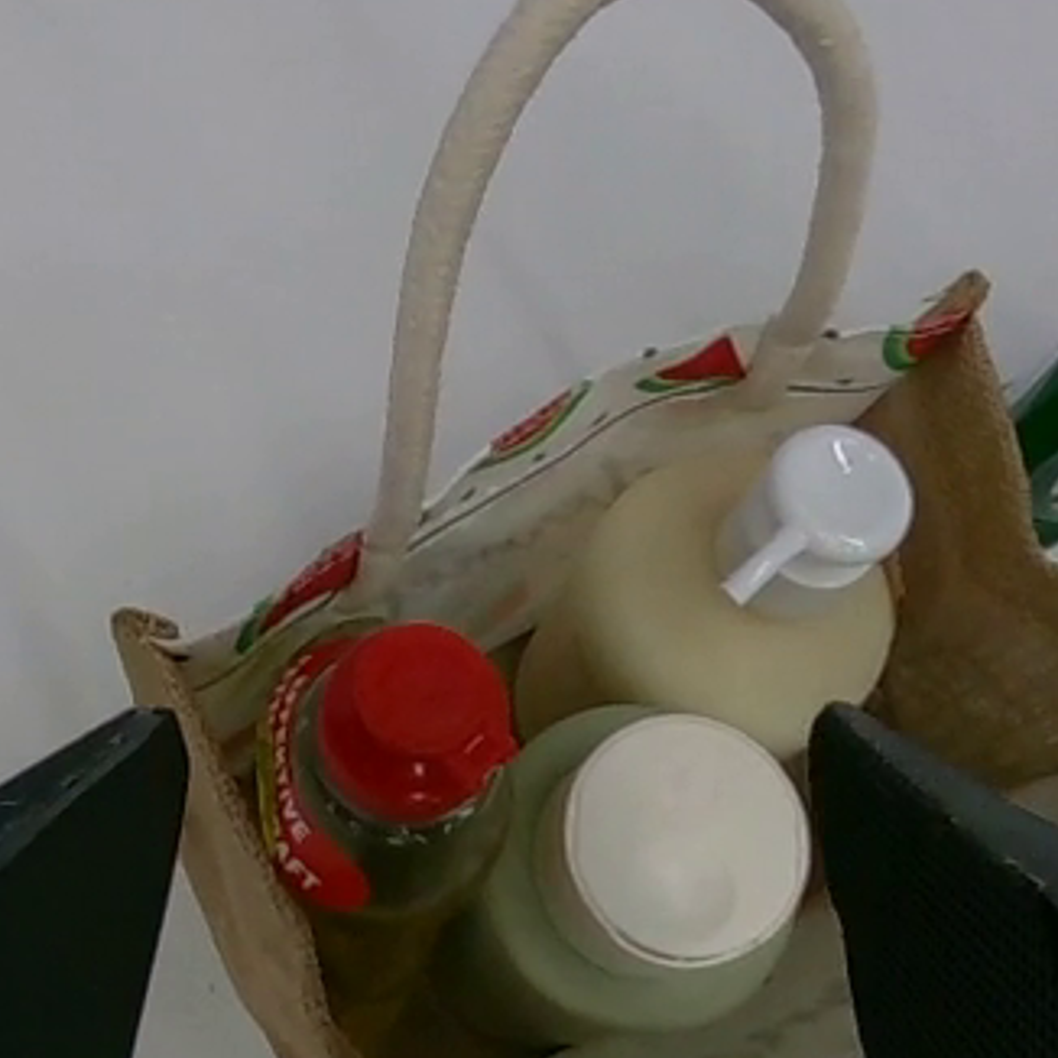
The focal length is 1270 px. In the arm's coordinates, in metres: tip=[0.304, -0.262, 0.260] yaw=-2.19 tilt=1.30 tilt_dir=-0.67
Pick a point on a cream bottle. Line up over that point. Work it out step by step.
Cream bottle: at (738, 637)
Where the gripper would land: (421, 862)
Error right in the picture ~ 0.076 m
Error up in the picture ~ 0.061 m
Picture right, in the arm's axes = (cos(yaw), sin(yaw)) = (cos(-2.19), sin(-2.19)) = (-0.580, -0.814)
Picture up, in the arm's axes = (-sin(yaw), cos(yaw)) = (0.814, -0.580)
Move = error right * picture right + error up * picture up = 0.076 * (-0.580, -0.814) + 0.061 * (0.814, -0.580) = (0.006, -0.097) m
Goal = tip + move = (0.304, -0.262) + (0.006, -0.097) = (0.310, -0.359) m
Length of the move = sqrt(0.006**2 + (-0.097)**2) = 0.097 m
Lined up before moving (within 0.02 m)? 0.097 >= 0.02, so no
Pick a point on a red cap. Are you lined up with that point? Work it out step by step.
Red cap: at (413, 722)
Where the gripper would land: (421, 862)
Error right in the picture ~ -0.005 m
Error up in the picture ~ 0.014 m
Picture right, in the arm's axes = (cos(yaw), sin(yaw)) = (cos(-2.19), sin(-2.19)) = (-0.580, -0.814)
Picture up, in the arm's axes = (-sin(yaw), cos(yaw)) = (0.814, -0.580)
Move = error right * picture right + error up * picture up = -0.005 * (-0.580, -0.814) + 0.014 * (0.814, -0.580) = (0.014, -0.004) m
Goal = tip + move = (0.304, -0.262) + (0.014, -0.004) = (0.318, -0.266) m
Length of the move = sqrt(0.014**2 + (-0.004)**2) = 0.015 m
Lined up (within 0.02 m)? 0.015 < 0.02, so yes
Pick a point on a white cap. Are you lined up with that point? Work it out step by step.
White cap: at (673, 858)
Where the gripper would land: (421, 862)
Error right in the picture ~ 0.049 m
Error up in the picture ~ 0.005 m
Picture right, in the arm's axes = (cos(yaw), sin(yaw)) = (cos(-2.19), sin(-2.19)) = (-0.580, -0.814)
Picture up, in the arm's axes = (-sin(yaw), cos(yaw)) = (0.814, -0.580)
Move = error right * picture right + error up * picture up = 0.049 * (-0.580, -0.814) + 0.005 * (0.814, -0.580) = (-0.024, -0.043) m
Goal = tip + move = (0.304, -0.262) + (-0.024, -0.043) = (0.280, -0.305) m
Length of the move = sqrt((-0.024)**2 + (-0.043)**2) = 0.049 m
Lined up (within 0.02 m)? 0.049 >= 0.02, so no
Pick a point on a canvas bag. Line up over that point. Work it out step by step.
Canvas bag: at (1027, 679)
Where the gripper would land: (421, 862)
Error right in the picture ~ 0.154 m
Error up in the picture ~ 0.061 m
Picture right, in the arm's axes = (cos(yaw), sin(yaw)) = (cos(-2.19), sin(-2.19)) = (-0.580, -0.814)
Picture up, in the arm's axes = (-sin(yaw), cos(yaw)) = (0.814, -0.580)
Move = error right * picture right + error up * picture up = 0.154 * (-0.580, -0.814) + 0.061 * (0.814, -0.580) = (-0.040, -0.161) m
Goal = tip + move = (0.304, -0.262) + (-0.040, -0.161) = (0.264, -0.423) m
Length of the move = sqrt((-0.040)**2 + (-0.161)**2) = 0.166 m
Lined up before moving (within 0.02 m)? 0.166 >= 0.02, so no
